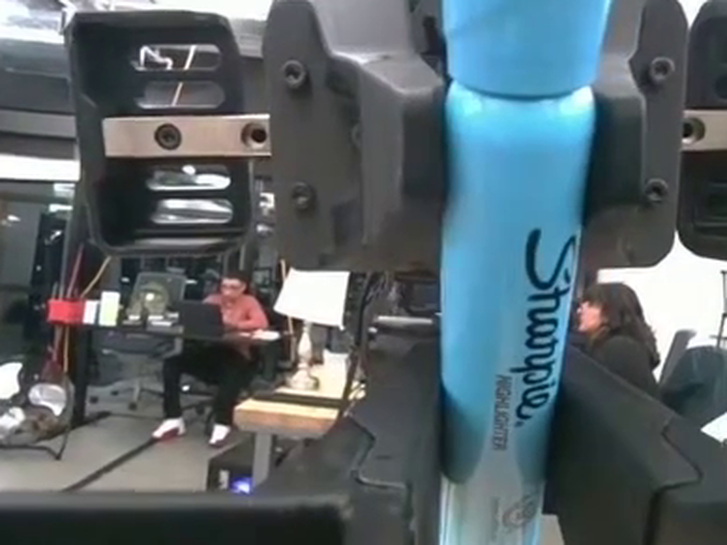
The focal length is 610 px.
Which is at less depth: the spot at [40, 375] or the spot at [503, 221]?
The spot at [503, 221]
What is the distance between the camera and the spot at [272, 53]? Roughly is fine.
12 centimetres
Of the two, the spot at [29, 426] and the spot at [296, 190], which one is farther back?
The spot at [29, 426]
